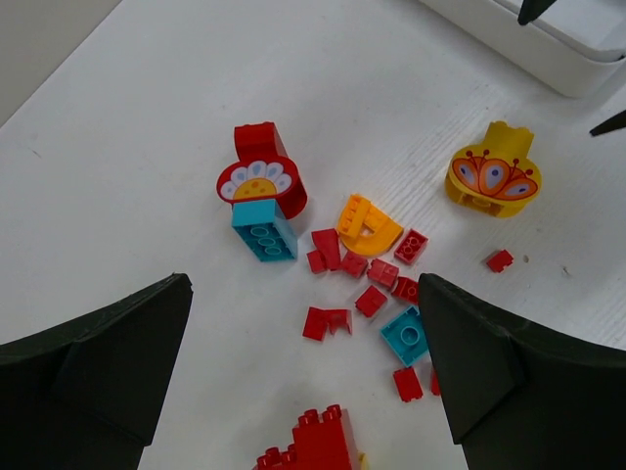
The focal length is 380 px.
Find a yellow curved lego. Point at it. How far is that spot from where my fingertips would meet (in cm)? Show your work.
Where the fingertips would meet: at (300, 282), depth ≈ 14.9 cm
Yellow curved lego: at (368, 232), depth ≈ 30.6 cm
Forward = object depth − fingertip depth = 30.6 − 14.9 = 15.7 cm
Right of the fingertips ≈ 4.8 cm
Down from the fingertips ≈ -2.2 cm
Straight-line distance = √(forward² + right² + down²) = √(15.7² + 4.8² + (-2.2)²) = 16.6 cm
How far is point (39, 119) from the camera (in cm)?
41.0
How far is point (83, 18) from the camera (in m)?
0.403
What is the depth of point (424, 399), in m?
0.277
